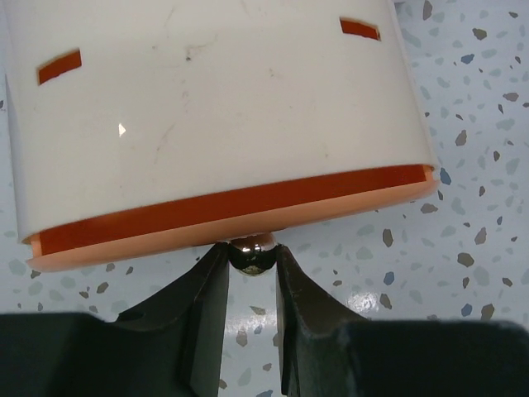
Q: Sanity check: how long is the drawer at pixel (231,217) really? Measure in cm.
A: about 16.0 cm
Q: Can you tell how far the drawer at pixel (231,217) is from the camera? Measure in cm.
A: about 11.0 cm
